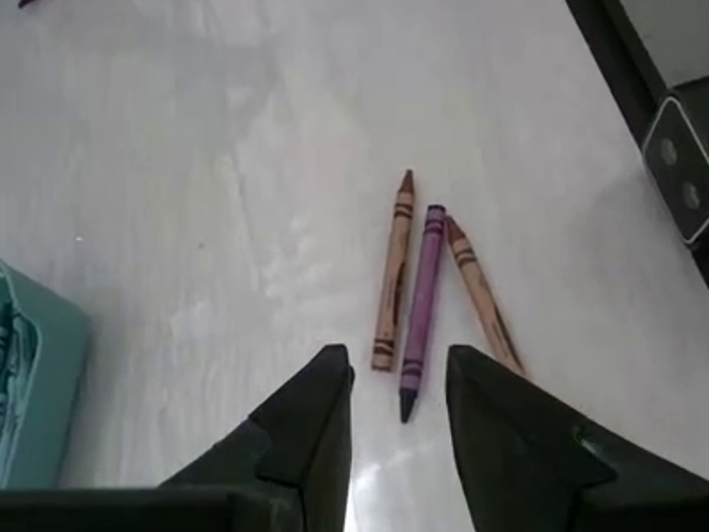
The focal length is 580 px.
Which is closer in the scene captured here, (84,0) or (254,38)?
(254,38)

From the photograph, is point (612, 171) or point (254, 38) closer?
point (612, 171)

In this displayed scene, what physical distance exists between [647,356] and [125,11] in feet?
1.251

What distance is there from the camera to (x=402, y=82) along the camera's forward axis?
298mm

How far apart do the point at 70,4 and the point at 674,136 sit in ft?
1.344

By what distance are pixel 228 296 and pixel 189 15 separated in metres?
0.201

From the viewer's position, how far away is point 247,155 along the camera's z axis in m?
0.312

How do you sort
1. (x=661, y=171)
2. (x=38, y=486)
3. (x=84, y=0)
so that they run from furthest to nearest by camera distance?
(x=84, y=0), (x=38, y=486), (x=661, y=171)

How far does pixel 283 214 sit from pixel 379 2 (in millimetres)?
135

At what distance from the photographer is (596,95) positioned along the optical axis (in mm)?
262

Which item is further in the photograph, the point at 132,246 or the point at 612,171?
the point at 132,246

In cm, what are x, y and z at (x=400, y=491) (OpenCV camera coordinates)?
(1.8, 8.9, 22.6)

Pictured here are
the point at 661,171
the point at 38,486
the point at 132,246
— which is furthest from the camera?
the point at 132,246

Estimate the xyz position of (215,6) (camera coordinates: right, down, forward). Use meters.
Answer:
(-0.088, -0.165, 0.365)

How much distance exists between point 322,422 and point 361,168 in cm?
22.4

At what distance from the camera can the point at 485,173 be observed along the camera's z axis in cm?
26.5

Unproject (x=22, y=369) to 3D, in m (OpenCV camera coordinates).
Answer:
(-0.168, 0.052, 0.285)

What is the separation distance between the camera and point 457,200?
0.264 metres

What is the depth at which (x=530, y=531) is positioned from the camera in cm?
6.9

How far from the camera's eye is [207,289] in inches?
11.39

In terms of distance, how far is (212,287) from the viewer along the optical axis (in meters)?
0.289

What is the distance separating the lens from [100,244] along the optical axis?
12.70 inches

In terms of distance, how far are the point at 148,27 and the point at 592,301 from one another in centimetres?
32.3
